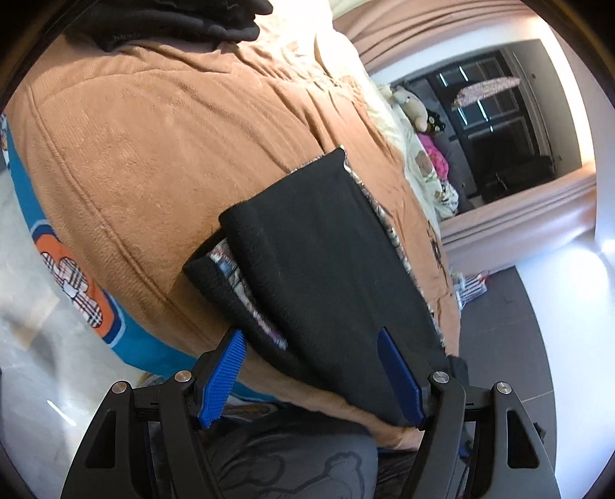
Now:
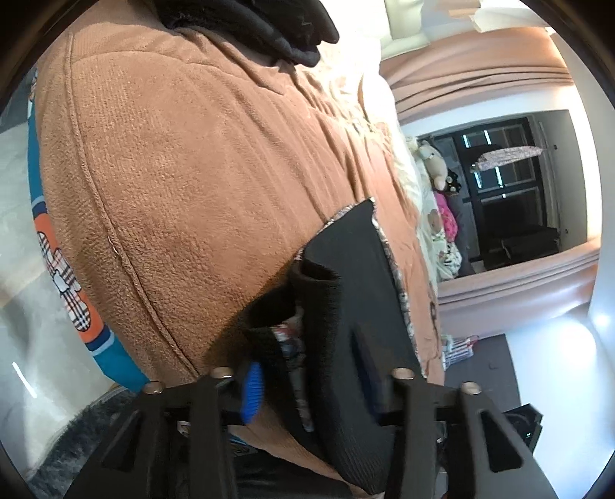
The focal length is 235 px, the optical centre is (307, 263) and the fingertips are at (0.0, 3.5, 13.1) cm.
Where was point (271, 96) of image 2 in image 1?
[216, 77]
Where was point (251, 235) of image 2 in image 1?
[209, 191]
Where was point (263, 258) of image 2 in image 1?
[222, 206]
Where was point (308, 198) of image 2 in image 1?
[265, 154]
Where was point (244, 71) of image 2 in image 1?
[185, 63]
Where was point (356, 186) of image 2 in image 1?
[322, 138]
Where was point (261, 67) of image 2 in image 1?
[202, 54]
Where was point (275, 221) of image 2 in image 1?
[229, 176]
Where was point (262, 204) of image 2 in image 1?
[216, 166]
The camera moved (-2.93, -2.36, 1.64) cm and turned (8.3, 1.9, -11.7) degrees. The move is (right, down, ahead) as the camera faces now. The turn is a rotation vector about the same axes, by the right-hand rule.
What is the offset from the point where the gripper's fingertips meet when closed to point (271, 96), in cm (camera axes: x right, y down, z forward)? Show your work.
Match in image 1: (216, 77)
Lens distortion: too large to triangulate
Depth by eye ≈ 18.7 cm
Right of the camera ≈ -3.6 cm
Down from the camera ≈ -16.6 cm
From the fingertips = (right, down, depth) - fingertips = (-3.6, -16.6, 18.7) - (0.0, 3.5, 13.1) = (-3.6, -20.1, 5.6) cm
Between the fingers? no
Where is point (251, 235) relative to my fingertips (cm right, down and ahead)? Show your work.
Match in image 1: (209, 191)
Lens distortion: too large to triangulate
Depth by eye ≈ 13.1 cm
Right of the camera = (x - centre x) × depth / focal length = (251 - 307) × 13.1 / 235 = -3.1 cm
Down from the camera = (y - centre y) × depth / focal length = (235 - 263) × 13.1 / 235 = -1.6 cm
From the fingertips = (right, down, depth) - fingertips = (-3.1, -1.6, 13.1) - (0.0, 3.5, 13.1) = (-3.1, -5.1, 0.0) cm
Between the fingers? no
